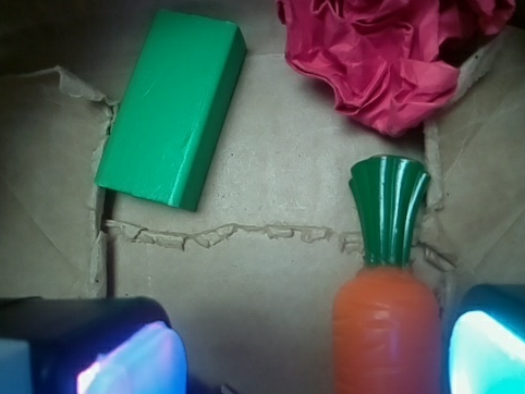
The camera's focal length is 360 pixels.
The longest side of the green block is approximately 0.060 m.
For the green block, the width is 0.031 m.
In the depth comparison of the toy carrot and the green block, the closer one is the toy carrot.
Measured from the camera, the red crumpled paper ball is 0.092 m away.
